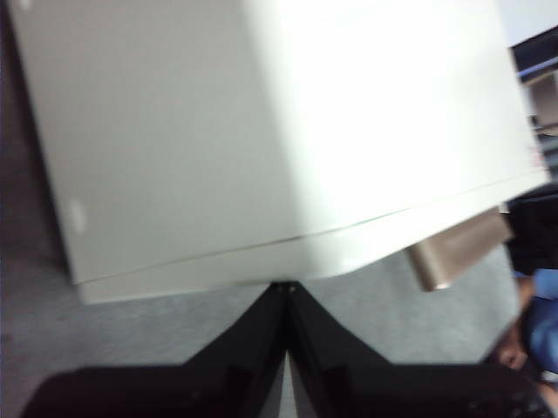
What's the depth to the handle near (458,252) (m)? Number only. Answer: 0.200
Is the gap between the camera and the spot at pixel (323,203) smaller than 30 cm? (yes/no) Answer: Yes.
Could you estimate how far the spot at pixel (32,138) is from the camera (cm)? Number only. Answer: 25.6
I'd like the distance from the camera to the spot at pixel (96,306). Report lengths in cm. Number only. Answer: 25.9
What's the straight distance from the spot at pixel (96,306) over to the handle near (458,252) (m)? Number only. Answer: 0.222
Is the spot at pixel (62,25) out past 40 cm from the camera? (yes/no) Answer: No.
